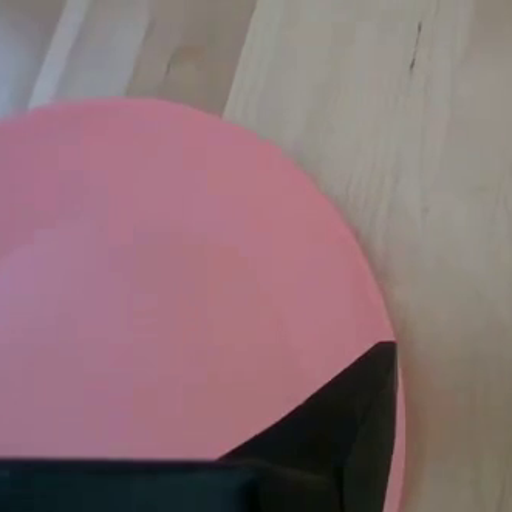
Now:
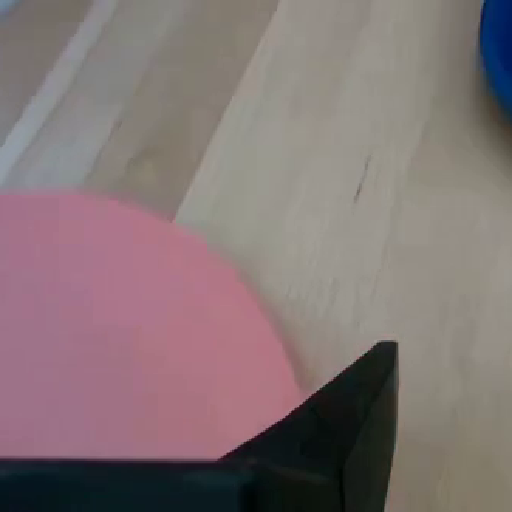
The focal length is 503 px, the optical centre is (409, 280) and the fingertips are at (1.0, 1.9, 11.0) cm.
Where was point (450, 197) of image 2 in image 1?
out of view
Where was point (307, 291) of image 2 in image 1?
[367, 179]
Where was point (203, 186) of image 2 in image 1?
[246, 81]
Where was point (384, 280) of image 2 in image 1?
[447, 161]
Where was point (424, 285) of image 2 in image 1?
[491, 162]
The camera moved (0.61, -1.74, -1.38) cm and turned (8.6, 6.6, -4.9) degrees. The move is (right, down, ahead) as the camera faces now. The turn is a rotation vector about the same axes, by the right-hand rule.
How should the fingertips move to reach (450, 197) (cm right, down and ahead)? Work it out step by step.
Same point in image 1: out of view, so can't triangulate
Estimated depth ≈ 23.3 cm
Right of the camera = (x - centre x) * depth / focal length = (450 - 409) * 23.3 / 503 = 1.9 cm
Down from the camera = (y - centre y) * depth / focal length = (197 - 280) * 23.3 / 503 = -3.8 cm
From the fingertips = (right, down, depth) - fingertips = (1.9, -3.8, 23.3) - (1.0, 1.9, 11.0) = (0.9, -5.7, 12.3) cm
If I closed now, would that point be between the fingertips? no
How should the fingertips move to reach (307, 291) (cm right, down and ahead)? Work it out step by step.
Same point in image 1: (367, 179)
Lens distortion: small
Corrected for the turn = (367, 179) rotated by (-8.6, -6.6, 4.9) degrees = (315, 249)
Parallax in y = 249 - 291 = -42 px
Pixels from centre = 249 - 280 = -31 px
Depth = (focal length * move down - pixels from centre * move ahead) / parallax = (503 * (-1.74) - (-31) * (-1.38)) / (-42) = (-875.22 - 42.78) / (-42) = -918 / (-42) = 21.9 cm
Right of the camera = (x - centre x) * depth / focal length = (307 - 409) * 21.9 / 503 = -4.4 cm
Down from the camera = (y - centre y) * depth / focal length = (291 - 280) * 21.9 / 503 = 0.5 cm
From the fingertips = (right, down, depth) - fingertips = (-4.4, 0.5, 21.9) - (1.0, 1.9, 11.0) = (-5.4, -1.4, 10.9) cm
If I closed now, would that point be between the fingertips? no
